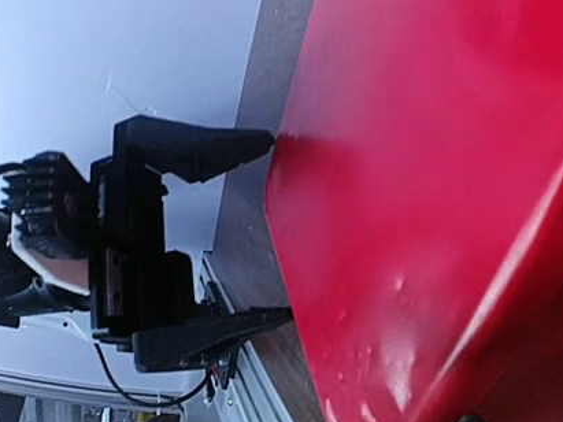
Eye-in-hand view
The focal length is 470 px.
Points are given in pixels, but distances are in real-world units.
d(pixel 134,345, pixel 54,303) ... 8.8 cm.
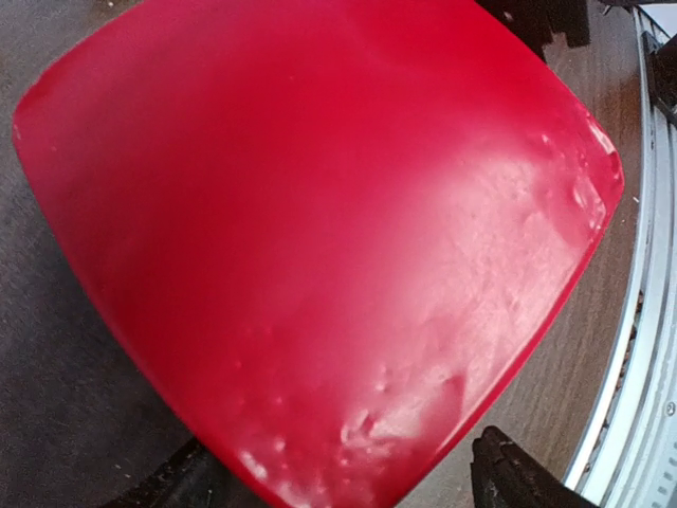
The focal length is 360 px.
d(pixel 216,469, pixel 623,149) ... 32.6 cm.
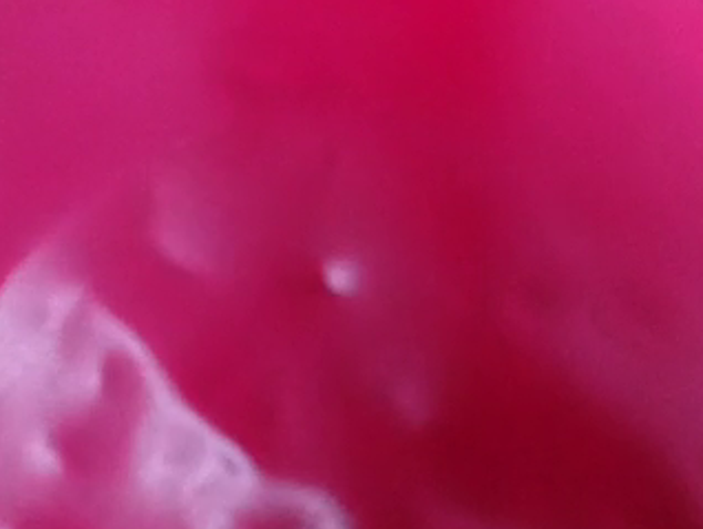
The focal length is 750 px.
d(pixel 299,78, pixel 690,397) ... 9.0 cm.
